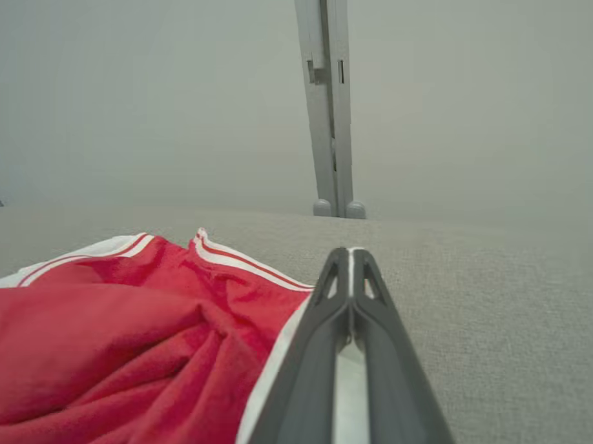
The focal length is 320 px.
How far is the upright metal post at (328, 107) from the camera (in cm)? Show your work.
True size ≈ 7.9 cm
Edge pixels: (307, 110), (350, 106)
Size in pixels = √((350 − 307)² + (110 − 106)²) = 43 px
Distance = focal length × true size / size in pixels = 320 × 7.9 / 43 = 58.8 cm
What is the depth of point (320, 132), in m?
0.60
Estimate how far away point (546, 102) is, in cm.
49.8
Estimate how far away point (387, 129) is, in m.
0.57
